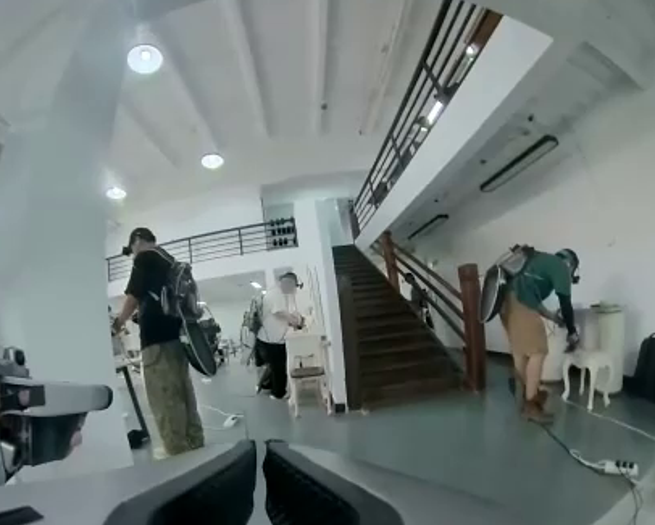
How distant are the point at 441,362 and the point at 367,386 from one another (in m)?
1.022

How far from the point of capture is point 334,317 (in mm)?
2271

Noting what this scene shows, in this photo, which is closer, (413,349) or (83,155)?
(83,155)

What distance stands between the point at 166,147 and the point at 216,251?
319.6cm

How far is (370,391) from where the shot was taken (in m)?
2.306

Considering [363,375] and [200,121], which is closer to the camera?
[363,375]

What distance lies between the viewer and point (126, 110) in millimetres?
3842

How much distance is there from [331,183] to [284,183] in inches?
57.60

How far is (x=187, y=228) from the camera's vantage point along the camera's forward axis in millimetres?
5938

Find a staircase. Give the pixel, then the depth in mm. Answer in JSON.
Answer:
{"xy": [408, 335], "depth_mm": 3209}

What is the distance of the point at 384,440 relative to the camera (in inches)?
59.27

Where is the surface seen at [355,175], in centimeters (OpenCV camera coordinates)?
(88.9, -261.5, 747.9)

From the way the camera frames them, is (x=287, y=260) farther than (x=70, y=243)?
Yes

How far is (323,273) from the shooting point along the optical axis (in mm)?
2364

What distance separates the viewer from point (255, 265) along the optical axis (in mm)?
5938

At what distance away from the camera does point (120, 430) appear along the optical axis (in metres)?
0.383

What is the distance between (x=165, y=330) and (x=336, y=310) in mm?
1511

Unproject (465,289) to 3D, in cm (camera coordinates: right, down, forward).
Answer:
(149.4, 24.3, 256.4)
